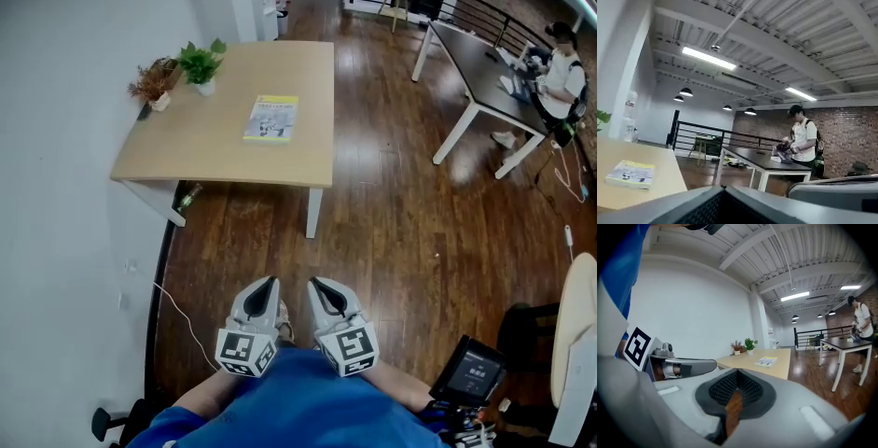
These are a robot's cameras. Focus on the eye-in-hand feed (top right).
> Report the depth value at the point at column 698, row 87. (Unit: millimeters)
5215 mm
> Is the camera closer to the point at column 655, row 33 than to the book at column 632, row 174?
No
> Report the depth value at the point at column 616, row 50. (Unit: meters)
1.464 m
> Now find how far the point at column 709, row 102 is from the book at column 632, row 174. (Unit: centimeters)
491.6 cm
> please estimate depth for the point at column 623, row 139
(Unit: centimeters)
209.3 cm
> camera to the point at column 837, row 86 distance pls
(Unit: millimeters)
4012 mm
